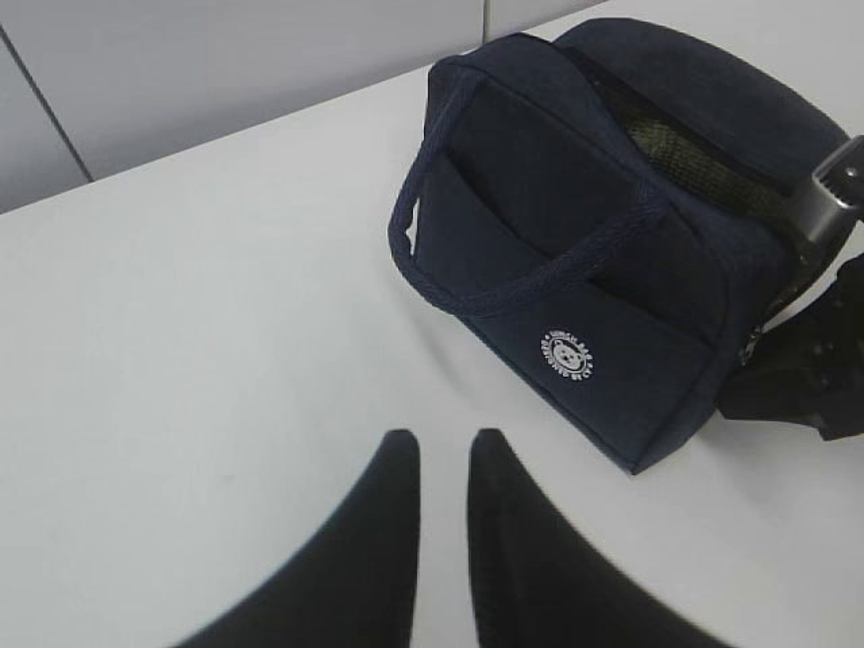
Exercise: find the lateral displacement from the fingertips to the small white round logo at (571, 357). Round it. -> 8 centimetres right
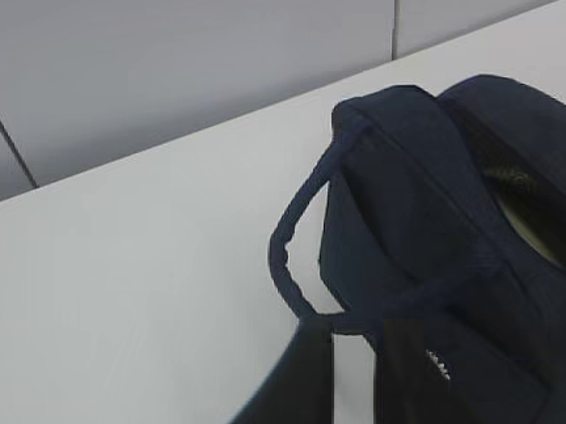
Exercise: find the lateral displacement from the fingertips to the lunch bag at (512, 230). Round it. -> 8 centimetres right
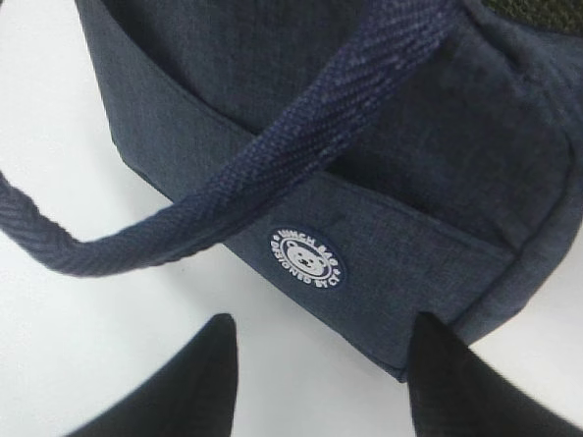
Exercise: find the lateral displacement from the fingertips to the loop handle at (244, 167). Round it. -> 2 centimetres left
